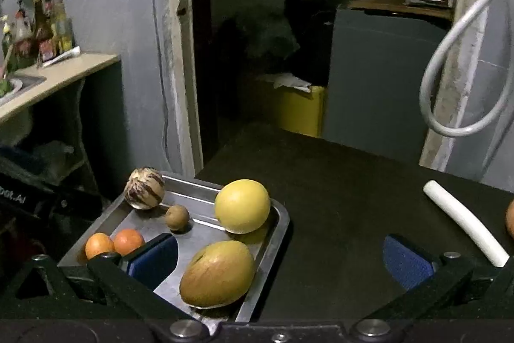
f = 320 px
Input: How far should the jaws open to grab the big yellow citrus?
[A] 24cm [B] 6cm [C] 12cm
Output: [B]
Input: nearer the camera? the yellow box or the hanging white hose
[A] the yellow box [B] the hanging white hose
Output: [B]
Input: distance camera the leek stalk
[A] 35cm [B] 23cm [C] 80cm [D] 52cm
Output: [A]
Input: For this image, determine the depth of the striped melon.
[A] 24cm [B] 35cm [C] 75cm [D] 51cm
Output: [B]
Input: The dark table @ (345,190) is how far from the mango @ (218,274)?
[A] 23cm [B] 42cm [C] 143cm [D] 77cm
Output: [A]
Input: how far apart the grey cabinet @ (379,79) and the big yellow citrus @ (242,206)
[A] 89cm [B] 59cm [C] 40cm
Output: [A]
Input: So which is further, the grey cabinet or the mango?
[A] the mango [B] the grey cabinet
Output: [B]
